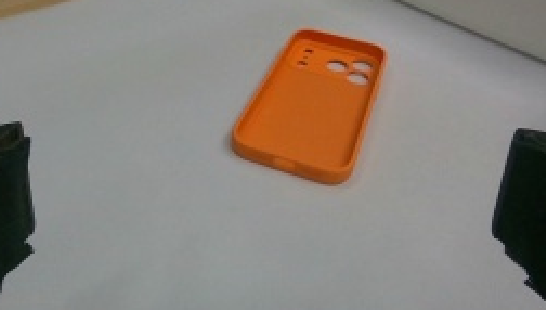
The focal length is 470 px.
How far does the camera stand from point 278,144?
294mm

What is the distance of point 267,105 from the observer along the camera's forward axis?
1.058 ft

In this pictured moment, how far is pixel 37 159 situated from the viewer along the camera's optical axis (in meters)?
0.261

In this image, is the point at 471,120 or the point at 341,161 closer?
the point at 341,161

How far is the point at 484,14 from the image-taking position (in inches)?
16.44

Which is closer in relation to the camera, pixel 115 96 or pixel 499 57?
pixel 115 96

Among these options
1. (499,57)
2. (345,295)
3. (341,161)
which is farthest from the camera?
(499,57)

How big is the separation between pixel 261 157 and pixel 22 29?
0.245 m

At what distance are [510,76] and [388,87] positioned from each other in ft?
0.342

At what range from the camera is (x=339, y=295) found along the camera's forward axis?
223 mm

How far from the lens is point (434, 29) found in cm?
43.5

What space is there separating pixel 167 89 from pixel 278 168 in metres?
0.105

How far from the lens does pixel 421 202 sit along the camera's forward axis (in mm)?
273

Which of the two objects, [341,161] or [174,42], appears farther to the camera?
[174,42]

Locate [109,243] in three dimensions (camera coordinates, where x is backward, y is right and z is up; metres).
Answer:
(-0.226, -0.080, -0.044)

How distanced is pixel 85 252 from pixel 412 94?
0.249m

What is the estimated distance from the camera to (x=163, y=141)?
28.4 centimetres

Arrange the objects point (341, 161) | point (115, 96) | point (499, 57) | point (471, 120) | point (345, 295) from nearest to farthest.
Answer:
point (345, 295) → point (341, 161) → point (115, 96) → point (471, 120) → point (499, 57)

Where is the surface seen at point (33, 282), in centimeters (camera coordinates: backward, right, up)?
(-20.5, -10.8, -5.8)

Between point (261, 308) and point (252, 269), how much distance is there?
0.020 metres

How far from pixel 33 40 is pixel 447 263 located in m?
0.332

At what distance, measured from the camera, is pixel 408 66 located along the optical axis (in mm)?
382

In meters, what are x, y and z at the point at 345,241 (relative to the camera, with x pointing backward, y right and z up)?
(-0.247, 0.036, -0.043)
